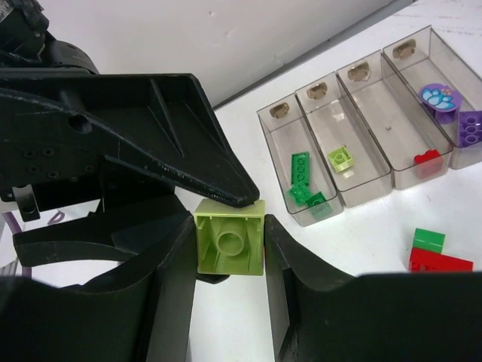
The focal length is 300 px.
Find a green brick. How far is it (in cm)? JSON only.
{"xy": [230, 233], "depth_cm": 13.2}
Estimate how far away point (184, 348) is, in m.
0.105
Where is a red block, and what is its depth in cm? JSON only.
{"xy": [424, 260], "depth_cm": 35.8}
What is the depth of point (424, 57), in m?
0.525
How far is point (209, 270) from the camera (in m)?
0.136
